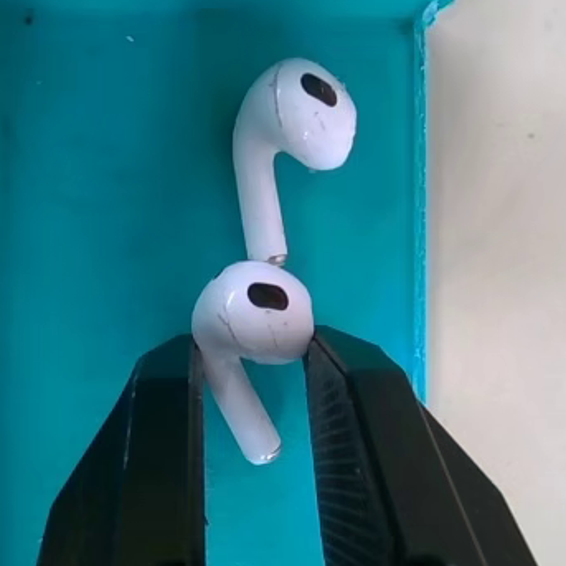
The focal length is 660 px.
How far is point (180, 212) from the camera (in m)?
0.123
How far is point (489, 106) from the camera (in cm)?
13.3
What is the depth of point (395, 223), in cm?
12.6
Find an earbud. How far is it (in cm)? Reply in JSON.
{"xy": [251, 314], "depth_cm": 9.3}
